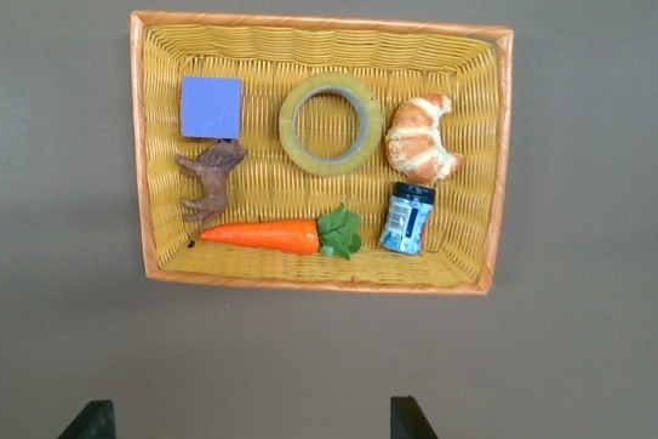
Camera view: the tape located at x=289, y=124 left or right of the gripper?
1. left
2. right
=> 2. right
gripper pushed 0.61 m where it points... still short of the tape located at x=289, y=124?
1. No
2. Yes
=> 1. No
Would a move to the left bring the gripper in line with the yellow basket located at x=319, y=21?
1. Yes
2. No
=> 2. No
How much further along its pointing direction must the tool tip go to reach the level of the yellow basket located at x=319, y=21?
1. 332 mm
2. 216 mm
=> 1. 332 mm
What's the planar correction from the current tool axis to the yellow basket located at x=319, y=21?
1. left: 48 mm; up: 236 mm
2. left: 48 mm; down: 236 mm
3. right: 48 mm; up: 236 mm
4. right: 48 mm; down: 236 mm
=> 3. right: 48 mm; up: 236 mm
